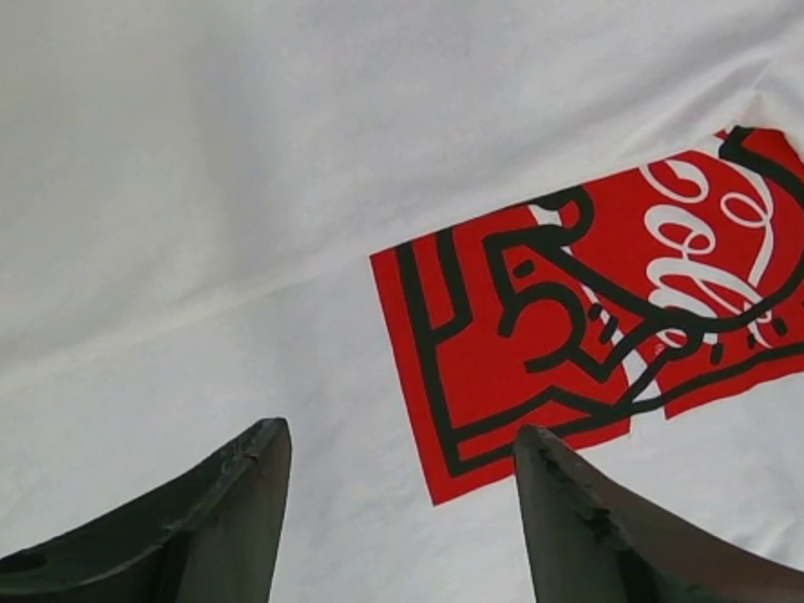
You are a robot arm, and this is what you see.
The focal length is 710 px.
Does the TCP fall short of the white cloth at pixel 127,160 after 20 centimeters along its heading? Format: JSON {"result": false}
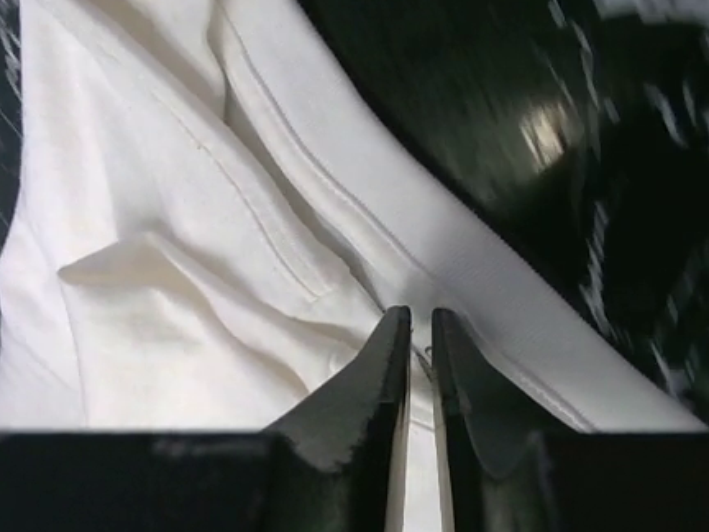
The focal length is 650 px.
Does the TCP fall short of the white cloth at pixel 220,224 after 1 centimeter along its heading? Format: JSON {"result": true}
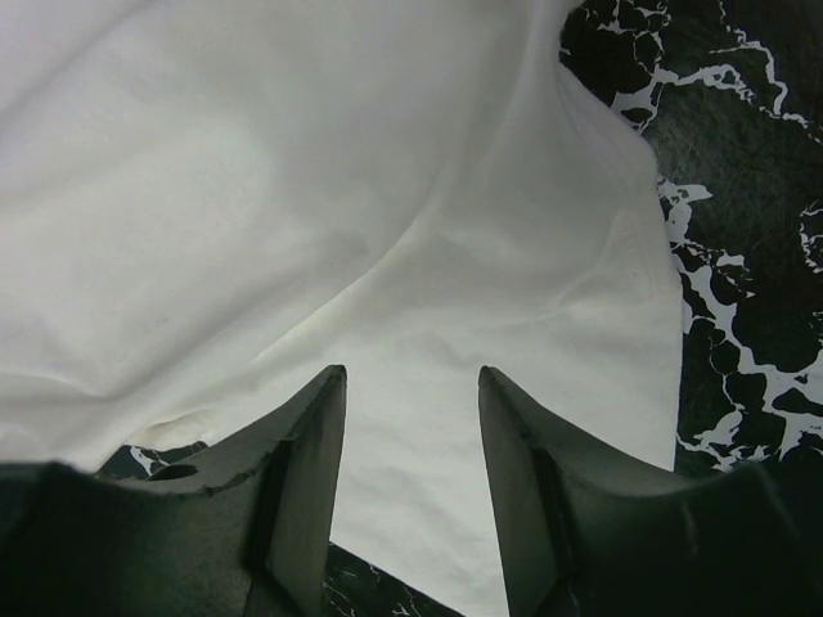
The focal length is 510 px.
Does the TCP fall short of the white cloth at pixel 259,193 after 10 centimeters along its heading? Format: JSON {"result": false}
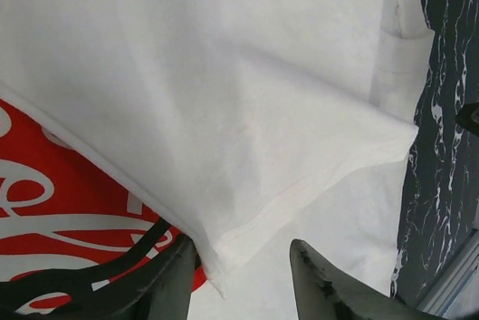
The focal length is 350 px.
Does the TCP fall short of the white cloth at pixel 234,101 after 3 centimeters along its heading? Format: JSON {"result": true}
